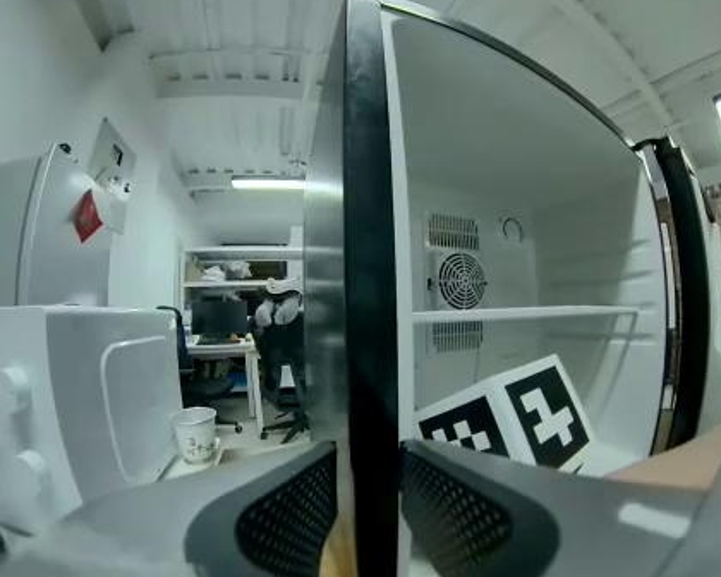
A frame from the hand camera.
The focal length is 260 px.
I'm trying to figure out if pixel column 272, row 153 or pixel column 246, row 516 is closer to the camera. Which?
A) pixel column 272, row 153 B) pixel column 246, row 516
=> B)
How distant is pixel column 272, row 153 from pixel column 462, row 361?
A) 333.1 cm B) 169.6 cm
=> A)
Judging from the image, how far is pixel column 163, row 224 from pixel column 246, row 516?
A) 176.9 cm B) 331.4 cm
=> B)
